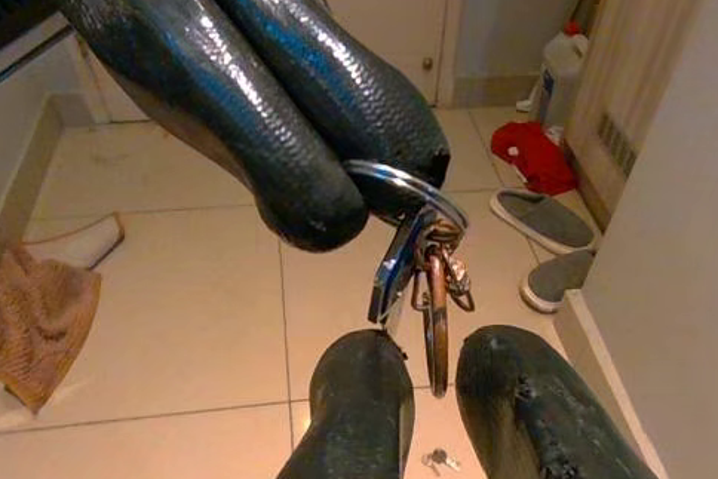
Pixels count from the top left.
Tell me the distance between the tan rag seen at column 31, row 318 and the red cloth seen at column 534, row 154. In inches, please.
Measured in 3D, the distance from the tan rag seen at column 31, row 318 to the red cloth seen at column 534, row 154 is 40.2 inches.
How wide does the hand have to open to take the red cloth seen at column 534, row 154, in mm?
The width of the red cloth seen at column 534, row 154 is 100 millimetres.
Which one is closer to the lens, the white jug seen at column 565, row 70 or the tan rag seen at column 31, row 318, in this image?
Out of the white jug seen at column 565, row 70 and the tan rag seen at column 31, row 318, closest to the camera is the tan rag.
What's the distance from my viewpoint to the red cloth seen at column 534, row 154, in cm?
The red cloth seen at column 534, row 154 has a depth from the camera of 125.7 centimetres.
